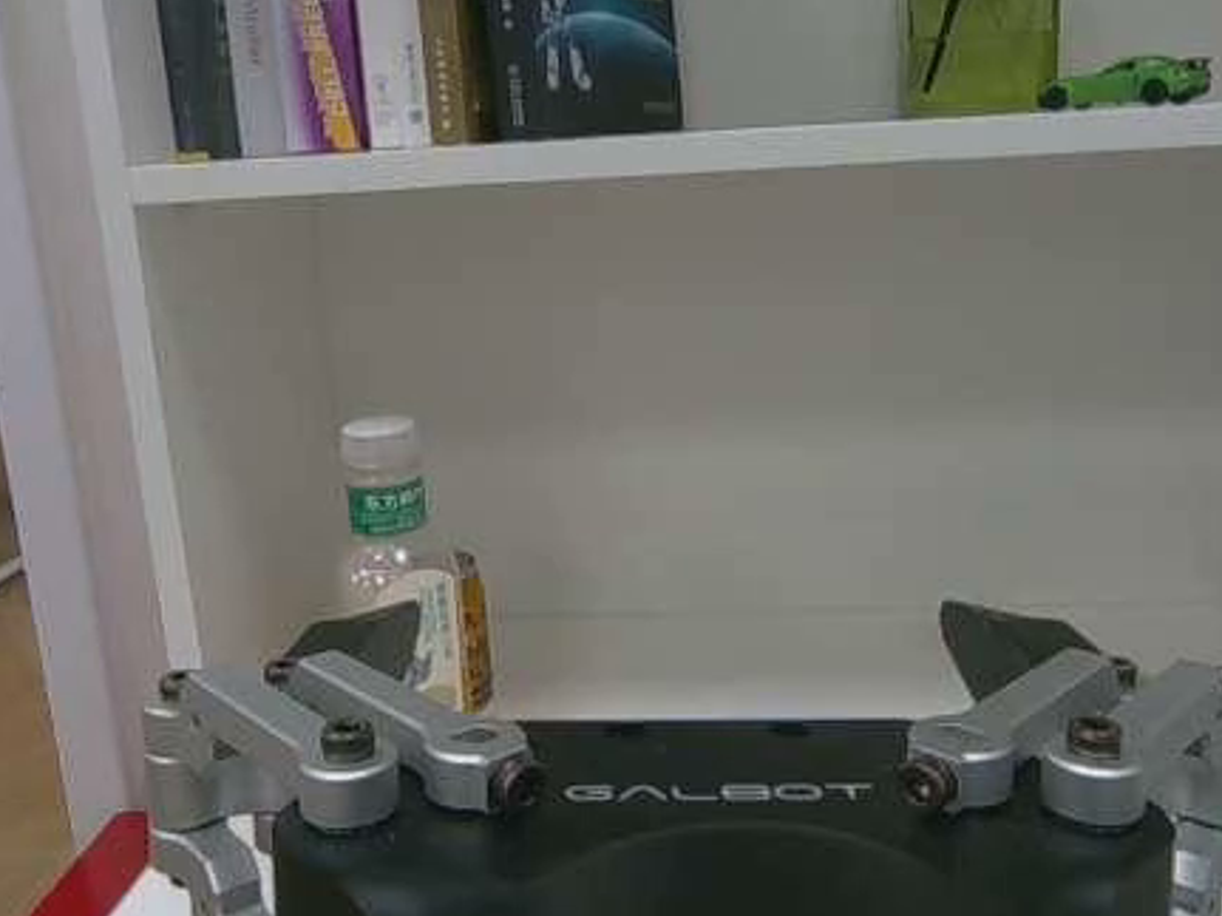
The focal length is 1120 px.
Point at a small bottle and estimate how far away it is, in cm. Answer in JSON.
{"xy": [1002, 55], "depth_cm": 64.4}
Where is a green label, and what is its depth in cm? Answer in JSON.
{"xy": [389, 509], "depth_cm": 55.4}
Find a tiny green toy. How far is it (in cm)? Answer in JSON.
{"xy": [1146, 75], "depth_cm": 41.7}
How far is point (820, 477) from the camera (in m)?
0.743
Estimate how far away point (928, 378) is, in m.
0.724
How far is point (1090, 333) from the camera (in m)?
0.710
